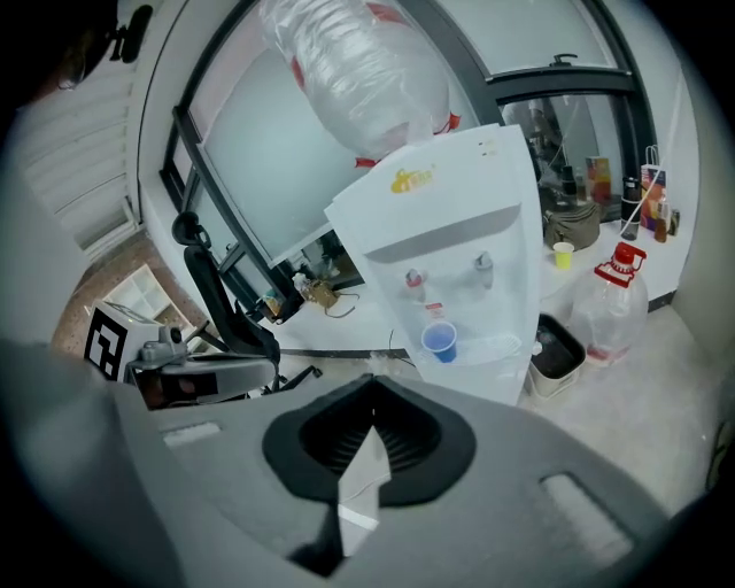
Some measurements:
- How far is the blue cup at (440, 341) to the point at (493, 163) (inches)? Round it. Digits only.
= 13
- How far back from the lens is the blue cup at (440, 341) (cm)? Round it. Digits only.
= 35
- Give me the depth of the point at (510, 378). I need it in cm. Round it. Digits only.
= 37
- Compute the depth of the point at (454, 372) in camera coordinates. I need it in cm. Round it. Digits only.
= 42
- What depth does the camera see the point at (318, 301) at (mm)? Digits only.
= 1102
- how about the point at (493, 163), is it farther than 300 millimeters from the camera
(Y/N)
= N
